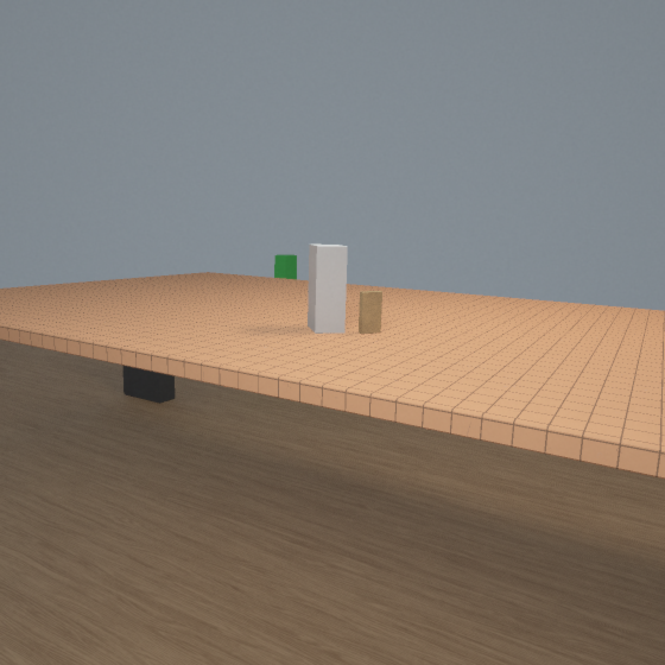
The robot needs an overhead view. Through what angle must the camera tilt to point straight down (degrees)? 79 deg
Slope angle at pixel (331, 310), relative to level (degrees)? 90 deg
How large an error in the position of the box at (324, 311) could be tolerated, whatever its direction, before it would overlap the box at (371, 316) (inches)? 1.0 inches
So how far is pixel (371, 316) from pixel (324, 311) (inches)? 3.5 inches
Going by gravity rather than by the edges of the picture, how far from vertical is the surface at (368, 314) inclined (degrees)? 0 deg
